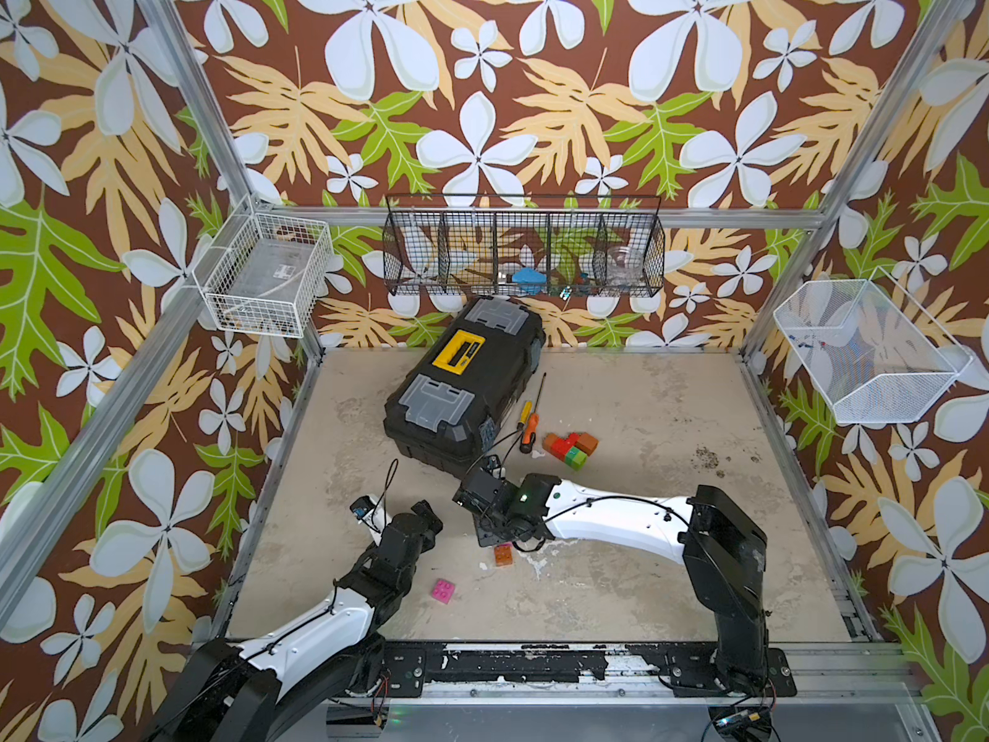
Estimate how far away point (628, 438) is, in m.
1.062
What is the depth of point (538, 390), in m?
1.143
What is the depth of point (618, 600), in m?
0.836
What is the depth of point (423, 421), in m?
0.870
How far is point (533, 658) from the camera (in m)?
0.776
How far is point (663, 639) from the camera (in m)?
0.794
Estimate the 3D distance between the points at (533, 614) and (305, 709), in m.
0.396
